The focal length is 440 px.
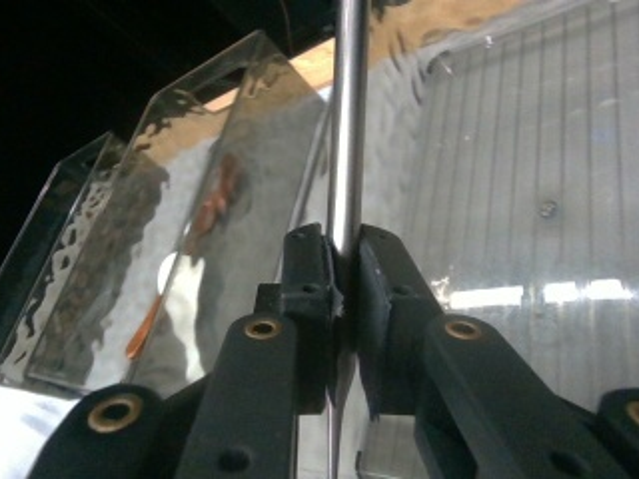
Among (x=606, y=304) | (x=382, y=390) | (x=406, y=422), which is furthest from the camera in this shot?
(x=406, y=422)

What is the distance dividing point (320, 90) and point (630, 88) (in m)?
0.21

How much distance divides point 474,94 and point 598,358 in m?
0.16

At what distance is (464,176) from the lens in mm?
230

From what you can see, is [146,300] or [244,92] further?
[146,300]

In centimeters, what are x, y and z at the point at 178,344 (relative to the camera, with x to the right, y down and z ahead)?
(-7.4, 5.5, 22.5)

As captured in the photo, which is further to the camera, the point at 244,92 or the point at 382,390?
the point at 244,92

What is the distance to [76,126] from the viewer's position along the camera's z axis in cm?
109.6

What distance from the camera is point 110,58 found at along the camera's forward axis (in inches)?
46.79

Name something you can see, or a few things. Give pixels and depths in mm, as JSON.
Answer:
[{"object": "shaft", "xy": [348, 120], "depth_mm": 87}]

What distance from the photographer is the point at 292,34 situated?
153.2 cm

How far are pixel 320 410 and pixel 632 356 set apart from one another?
12.7 cm

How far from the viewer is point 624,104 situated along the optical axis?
0.644 ft

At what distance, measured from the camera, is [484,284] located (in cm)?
19.8

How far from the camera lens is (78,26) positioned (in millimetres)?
1121

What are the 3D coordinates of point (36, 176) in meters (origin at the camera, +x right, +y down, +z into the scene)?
(-0.687, -0.153, 1.011)

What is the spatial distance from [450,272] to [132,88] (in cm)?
128.1

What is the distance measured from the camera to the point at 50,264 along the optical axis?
377mm
